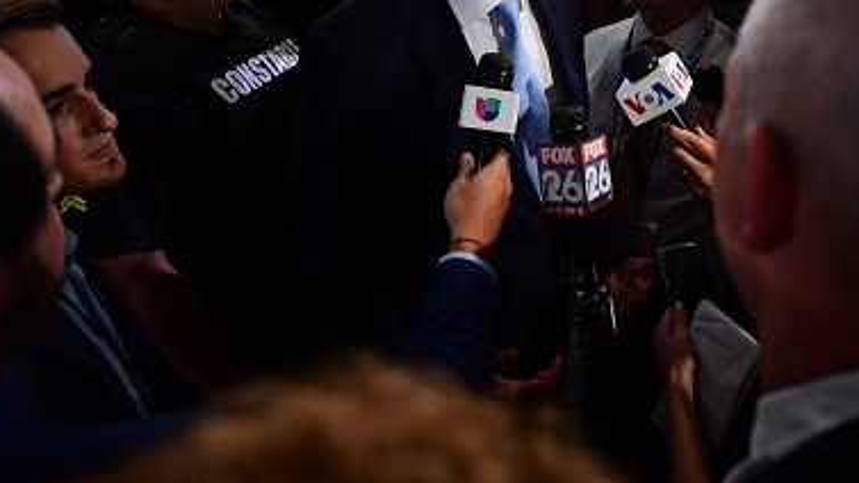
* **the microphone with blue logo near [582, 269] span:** 30.6 centimeters
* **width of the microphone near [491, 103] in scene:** 5.3 centimeters
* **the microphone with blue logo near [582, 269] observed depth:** 102.3 centimeters
